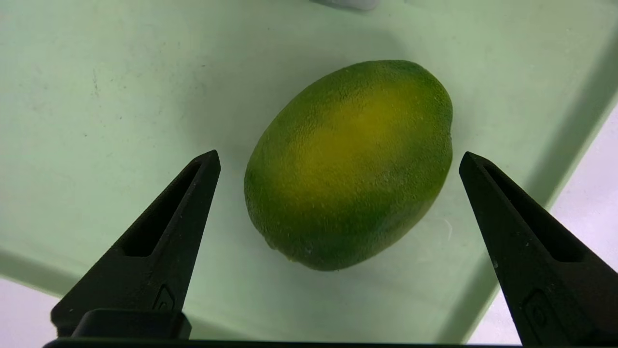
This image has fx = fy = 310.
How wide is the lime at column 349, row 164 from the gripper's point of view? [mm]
81mm
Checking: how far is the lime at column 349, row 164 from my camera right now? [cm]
9.3cm
